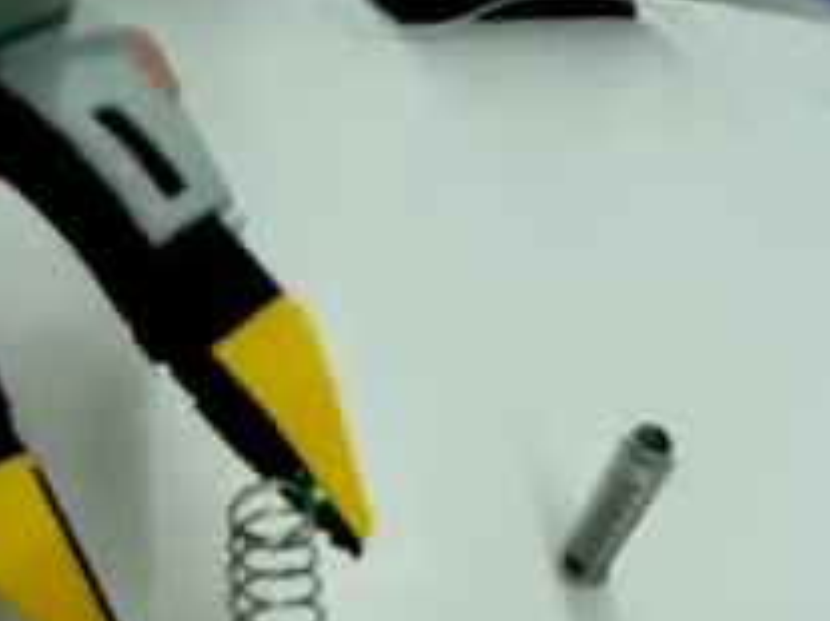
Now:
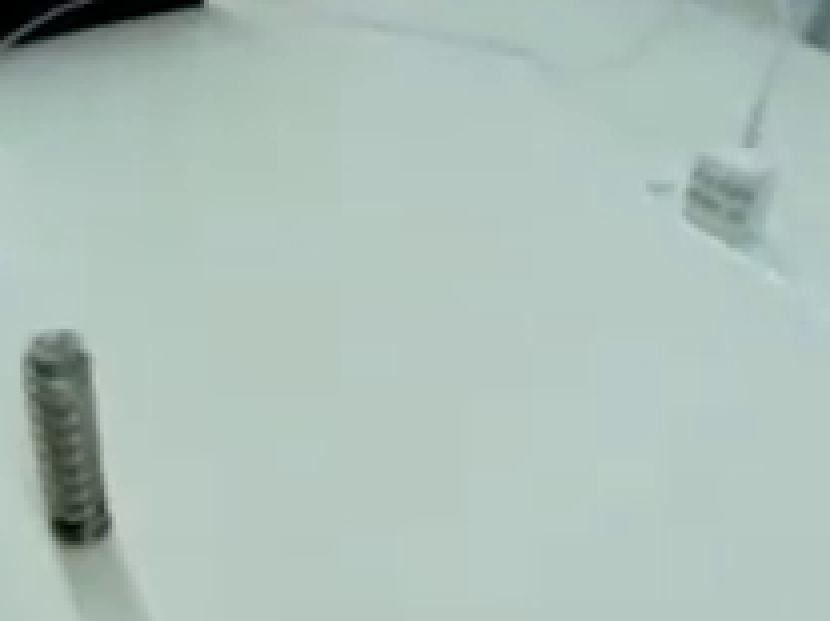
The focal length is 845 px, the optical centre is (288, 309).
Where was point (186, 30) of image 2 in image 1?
[624, 43]
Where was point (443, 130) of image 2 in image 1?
out of view
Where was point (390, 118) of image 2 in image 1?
[817, 201]
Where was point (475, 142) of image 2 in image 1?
out of view
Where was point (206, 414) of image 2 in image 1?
[680, 484]
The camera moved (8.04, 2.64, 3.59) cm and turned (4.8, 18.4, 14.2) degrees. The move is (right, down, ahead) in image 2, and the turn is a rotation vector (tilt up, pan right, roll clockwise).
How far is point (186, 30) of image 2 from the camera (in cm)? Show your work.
Match in image 1: (624, 43)
Lens distortion: too large to triangulate
Depth by eye ~ 58.6 cm
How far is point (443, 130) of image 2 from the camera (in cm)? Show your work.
Match in image 1: out of view, so can't triangulate
Depth by eye ~ 44.2 cm
